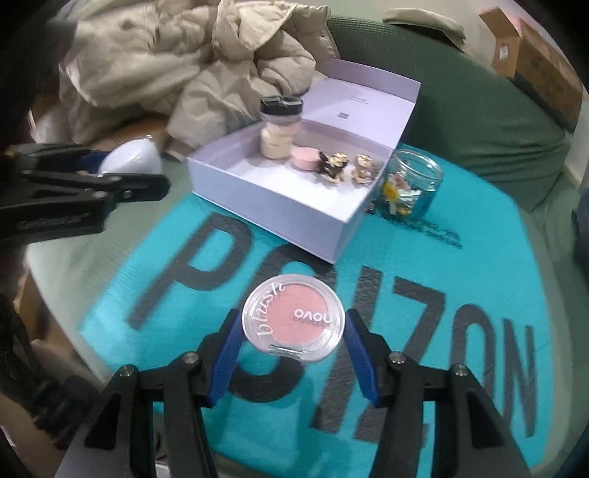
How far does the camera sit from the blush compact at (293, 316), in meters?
0.118 m
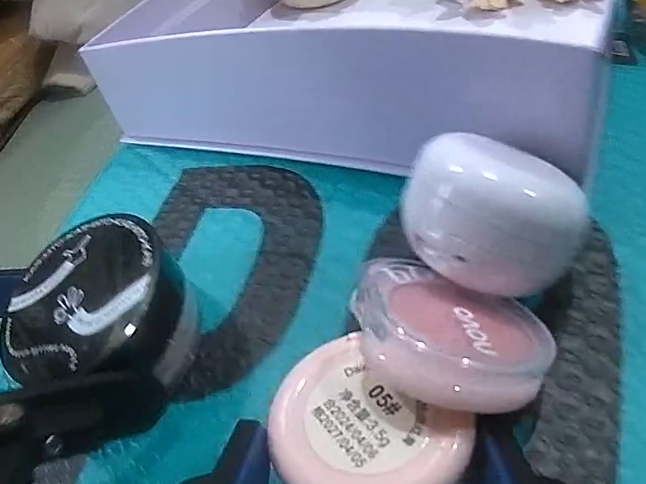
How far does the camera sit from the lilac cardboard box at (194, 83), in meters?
0.187 m
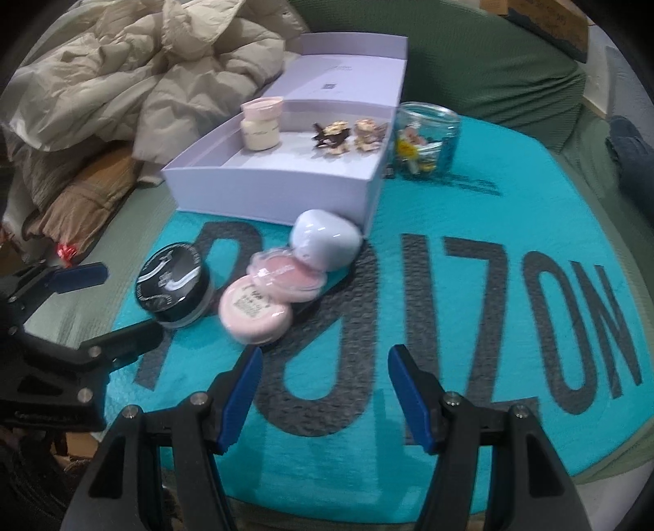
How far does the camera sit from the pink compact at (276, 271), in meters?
0.166 m
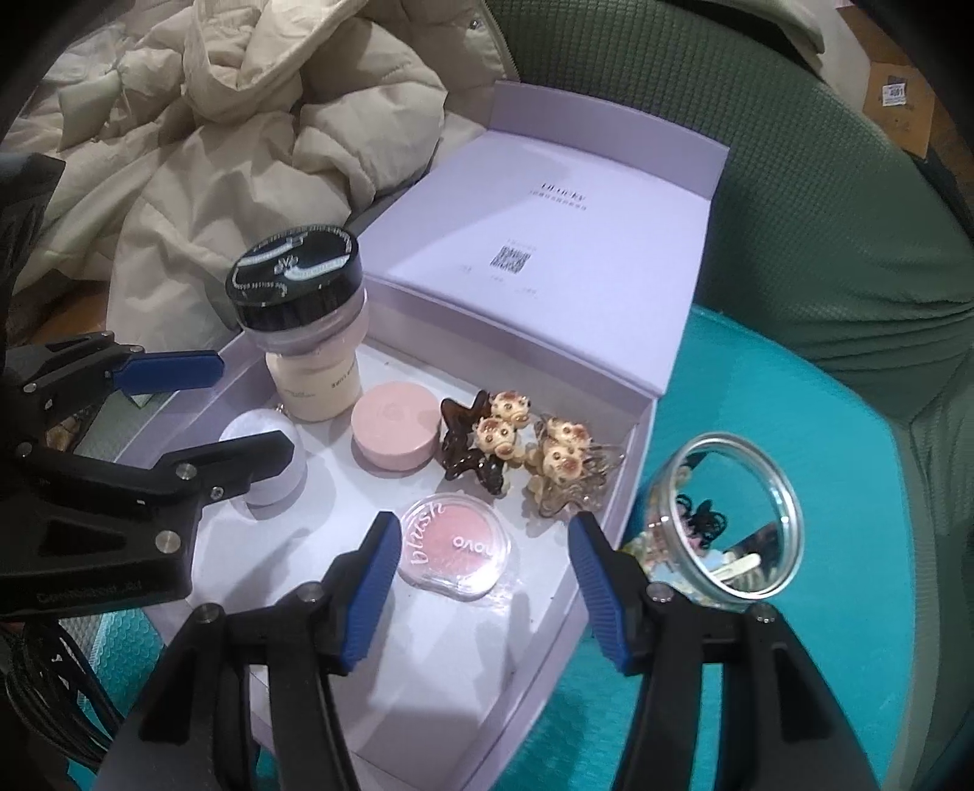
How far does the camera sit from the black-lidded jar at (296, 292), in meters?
0.131 m
